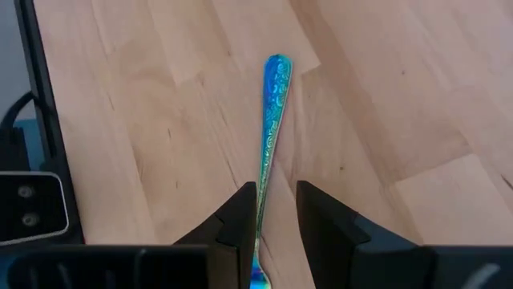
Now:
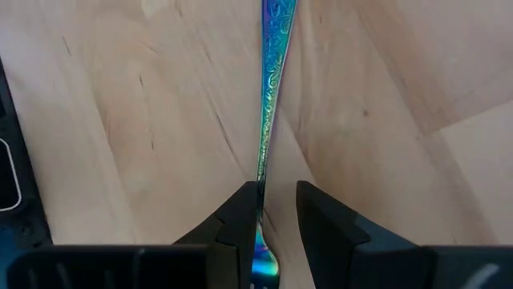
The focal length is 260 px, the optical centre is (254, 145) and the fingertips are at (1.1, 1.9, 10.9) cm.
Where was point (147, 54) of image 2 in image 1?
[175, 113]
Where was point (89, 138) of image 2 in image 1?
[125, 177]
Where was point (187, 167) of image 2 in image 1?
[204, 203]
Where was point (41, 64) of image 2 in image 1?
[88, 114]
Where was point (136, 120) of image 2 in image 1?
[164, 165]
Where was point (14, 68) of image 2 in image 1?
[66, 115]
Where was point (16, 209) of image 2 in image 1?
[64, 233]
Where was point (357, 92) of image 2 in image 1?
[335, 152]
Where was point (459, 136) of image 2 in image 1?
[410, 188]
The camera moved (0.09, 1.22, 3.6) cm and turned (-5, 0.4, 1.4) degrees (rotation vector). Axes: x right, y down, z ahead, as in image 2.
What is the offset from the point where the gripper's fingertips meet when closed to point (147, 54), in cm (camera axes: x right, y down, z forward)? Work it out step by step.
Match in image 1: (175, 113)
Lens distortion: small
Corrected for the turn = (175, 113) rotated by (5, -0.4, -1.4) degrees = (171, 92)
Disparity in y = 92 - 54 = 38 px
Pixels from centre = 92 - 145 = -53 px
Depth = (focal length × move down - pixels from centre × move ahead) / disparity = (260 × 1.22 - (-53) × 3.6) / 38 = (317.2 - (-190.8)) / 38 = 508 / 38 = 13.4 cm
Right of the camera = (x - centre x) × depth / focal length = (147 - 254) × 13.4 / 260 = -5.5 cm
Down from the camera = (y - centre y) × depth / focal length = (54 - 145) × 13.4 / 260 = -4.7 cm
Offset = (right, down, depth) - fingertips = (-5.5, -4.7, 13.4) - (1.1, 1.9, 10.9) = (-6.6, -6.6, 2.5) cm
Between the fingers? no
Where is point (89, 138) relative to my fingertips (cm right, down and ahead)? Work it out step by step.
Match in image 1: (125, 177)
Lens distortion: small
Corrected for the turn = (125, 177) rotated by (5, -0.4, -1.4) degrees = (124, 157)
Disparity in x = 124 - 89 = 35 px
Pixels from centre = 124 - 254 = -130 px
Depth = (focal length × move right - pixels from centre × move ahead) / disparity = (260 × 0.09 - (-130) × 3.6) / 35 = (23.4 - (-468)) / 35 = 491.4 / 35 = 14.0 cm
Right of the camera = (x - centre x) × depth / focal length = (89 - 254) × 14.0 / 260 = -8.9 cm
Down from the camera = (y - centre y) × depth / focal length = (138 - 145) × 14.0 / 260 = -0.4 cm
Offset = (right, down, depth) - fingertips = (-8.9, -0.4, 14.0) - (1.1, 1.9, 10.9) = (-10.0, -2.3, 3.1) cm
Between the fingers? no
